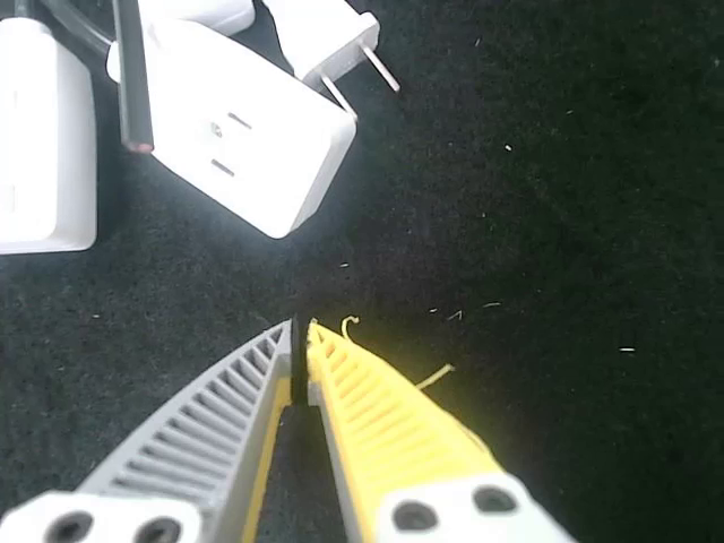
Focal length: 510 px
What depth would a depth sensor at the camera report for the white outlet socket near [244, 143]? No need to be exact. 11 centimetres
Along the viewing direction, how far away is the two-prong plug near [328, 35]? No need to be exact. 12 centimetres
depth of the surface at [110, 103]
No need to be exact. 13 centimetres
